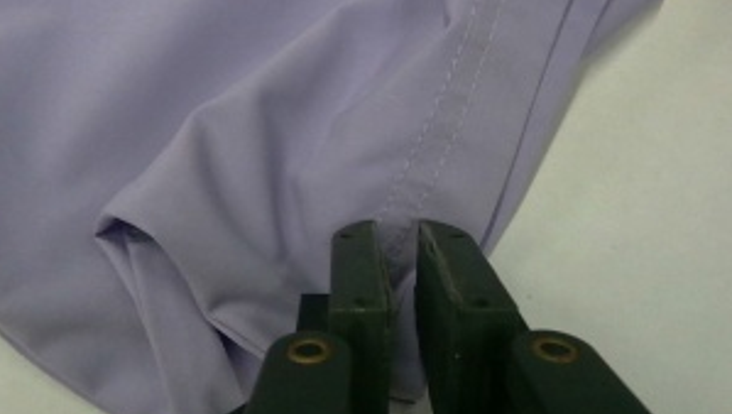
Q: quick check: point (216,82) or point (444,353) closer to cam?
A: That's point (444,353).
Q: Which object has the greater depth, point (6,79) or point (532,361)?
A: Looks like point (6,79).
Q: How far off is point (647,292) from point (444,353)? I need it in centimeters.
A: ~5.9 cm
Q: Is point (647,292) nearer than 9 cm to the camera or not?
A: no
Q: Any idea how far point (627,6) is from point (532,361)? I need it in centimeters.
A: approx 8.6 cm
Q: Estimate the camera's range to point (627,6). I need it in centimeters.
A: The camera is 11.4 cm from point (627,6).
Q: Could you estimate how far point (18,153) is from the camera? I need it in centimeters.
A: 10.5 cm.
